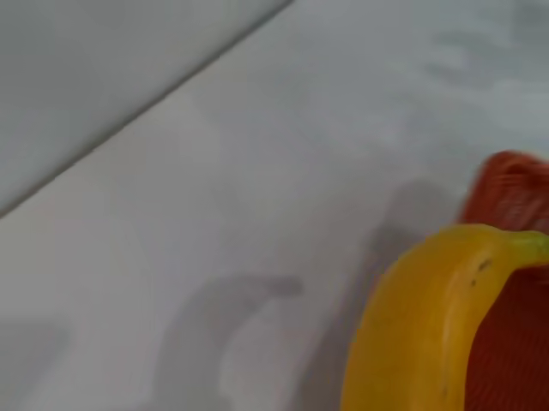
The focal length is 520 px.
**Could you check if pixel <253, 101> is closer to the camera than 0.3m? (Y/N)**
N.

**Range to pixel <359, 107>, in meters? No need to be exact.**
0.55m.

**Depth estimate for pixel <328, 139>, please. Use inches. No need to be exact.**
20in.

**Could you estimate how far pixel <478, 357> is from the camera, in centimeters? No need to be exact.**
41cm.

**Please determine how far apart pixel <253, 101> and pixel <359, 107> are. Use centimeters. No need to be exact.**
11cm.

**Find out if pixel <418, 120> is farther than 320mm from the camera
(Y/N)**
Y.

